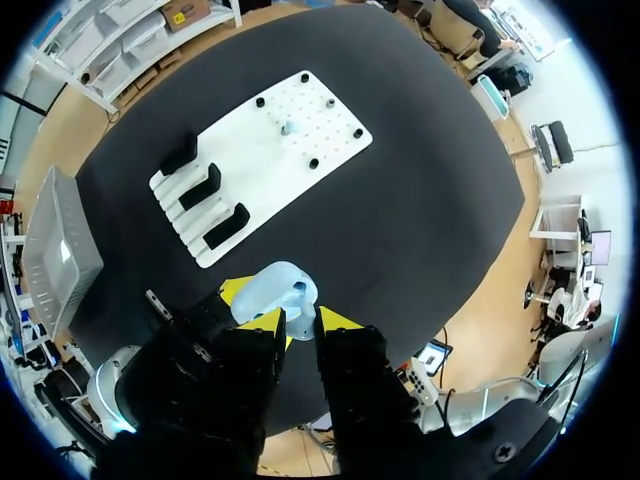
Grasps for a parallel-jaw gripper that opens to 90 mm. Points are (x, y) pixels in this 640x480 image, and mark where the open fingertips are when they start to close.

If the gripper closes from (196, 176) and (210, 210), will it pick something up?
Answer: Yes

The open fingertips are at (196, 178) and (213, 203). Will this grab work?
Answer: Yes

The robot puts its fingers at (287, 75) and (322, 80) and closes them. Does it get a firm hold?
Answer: Yes

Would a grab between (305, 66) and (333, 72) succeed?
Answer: No

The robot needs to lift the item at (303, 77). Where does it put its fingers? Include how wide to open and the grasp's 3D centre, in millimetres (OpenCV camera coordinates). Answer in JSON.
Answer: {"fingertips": [[287, 74], [323, 82]], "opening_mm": 55, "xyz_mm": [-3, -234, 257]}

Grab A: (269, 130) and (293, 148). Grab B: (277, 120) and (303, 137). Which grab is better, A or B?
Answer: B

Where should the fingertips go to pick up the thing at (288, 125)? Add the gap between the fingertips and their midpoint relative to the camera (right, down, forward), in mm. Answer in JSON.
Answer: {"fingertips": [[278, 146], [299, 118]], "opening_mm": 50, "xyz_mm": [-24, -131, 252]}

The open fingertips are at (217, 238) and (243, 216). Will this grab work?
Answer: No

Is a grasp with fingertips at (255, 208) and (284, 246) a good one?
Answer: No

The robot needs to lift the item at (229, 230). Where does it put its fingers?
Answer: [[220, 213], [240, 241]]

